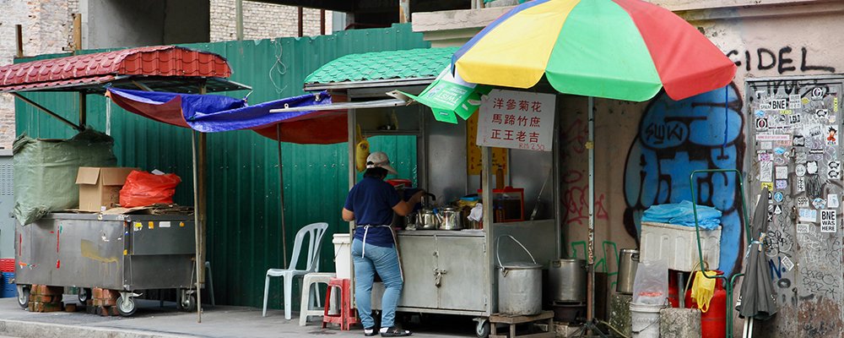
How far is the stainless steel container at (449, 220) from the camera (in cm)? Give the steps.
Endpoints: (436, 215), (462, 215)
Real size ≈ 24.5 cm
Apparent size = 462 - 436 = 26 px
Focal length ≈ 1180 px
Distance from the camera = focal length · real size / apparent size = 1180 · 24.5 / 26 = 1111.9 cm
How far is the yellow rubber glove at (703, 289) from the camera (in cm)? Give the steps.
Endpoints: (710, 270), (703, 312)
Real size ≈ 36.9 cm
Apparent size = √((710 - 703)² + (312 - 270)²) = 43 px
Distance from the camera = focal length · real size / apparent size = 1180 · 36.9 / 43 = 1012.6 cm
